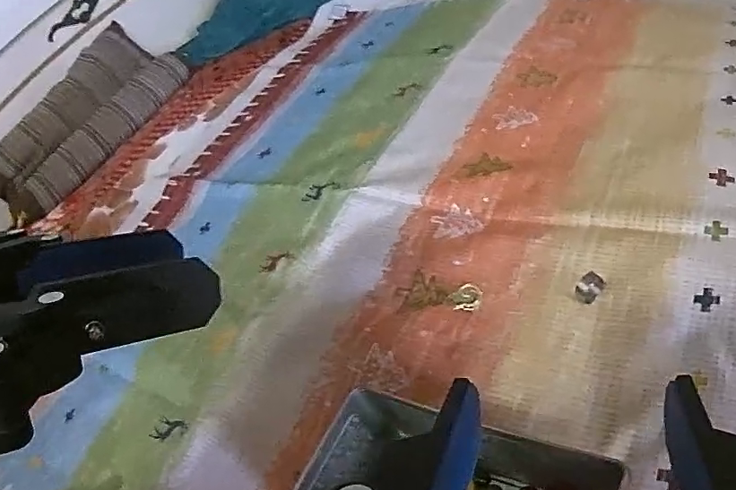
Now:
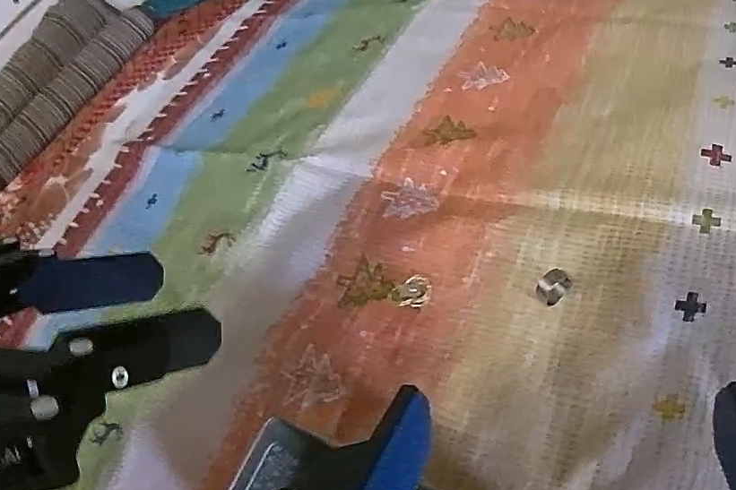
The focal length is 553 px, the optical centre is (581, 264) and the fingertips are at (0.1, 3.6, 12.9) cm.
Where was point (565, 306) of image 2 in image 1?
[600, 305]
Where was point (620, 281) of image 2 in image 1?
[646, 283]
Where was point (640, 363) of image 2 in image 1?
[666, 347]
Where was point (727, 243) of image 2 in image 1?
[734, 248]
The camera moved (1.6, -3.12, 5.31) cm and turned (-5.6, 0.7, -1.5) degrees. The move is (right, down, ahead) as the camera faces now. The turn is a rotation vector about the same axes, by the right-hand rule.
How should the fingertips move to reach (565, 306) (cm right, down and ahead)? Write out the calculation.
Match in image 1: (600, 305)
Lens distortion: small
With the camera's turn undone = (600, 305) rotated by (5.6, -0.7, 1.5) degrees = (593, 251)
Disparity in y = 251 - 306 = -55 px
Pixels from centre = 251 - 264 = -13 px
Depth = (focal length × move down - pixels from centre × move ahead) / disparity = (553 × (-3.12) - (-13) × 5.31) / (-55) = (-1725.36 - (-69.03)) / (-55) = -1656.33 / (-55) = 30.1 cm
Right of the camera = (x - centre x) × depth / focal length = (565 - 581) × 30.1 / 553 = -0.9 cm
Down from the camera = (y - centre y) × depth / focal length = (306 - 264) × 30.1 / 553 = 2.3 cm
From the fingertips = (right, down, depth) - fingertips = (-0.9, 2.3, 30.1) - (0.1, 3.6, 12.9) = (-1.0, -1.3, 17.2) cm
Between the fingers? no
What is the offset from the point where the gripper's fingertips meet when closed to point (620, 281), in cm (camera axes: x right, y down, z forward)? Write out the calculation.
Match in image 1: (646, 283)
Lens distortion: small
With the camera's turn undone = (646, 283) rotated by (5.6, -0.7, 1.5) degrees = (639, 231)
Disparity in y = 231 - 281 = -50 px
Pixels from centre = 231 - 264 = -33 px
Depth = (focal length × move down - pixels from centre × move ahead) / disparity = (553 × (-3.12) - (-33) × 5.31) / (-50) = (-1725.36 - (-175.23)) / (-50) = -1550.13 / (-50) = 31.0 cm
Right of the camera = (x - centre x) × depth / focal length = (620 - 581) × 31.0 / 553 = 2.2 cm
Down from the camera = (y - centre y) × depth / focal length = (281 - 264) × 31.0 / 553 = 1.0 cm
From the fingertips = (right, down, depth) - fingertips = (2.2, 1.0, 31.0) - (0.1, 3.6, 12.9) = (2.1, -2.6, 18.1) cm
Between the fingers? no
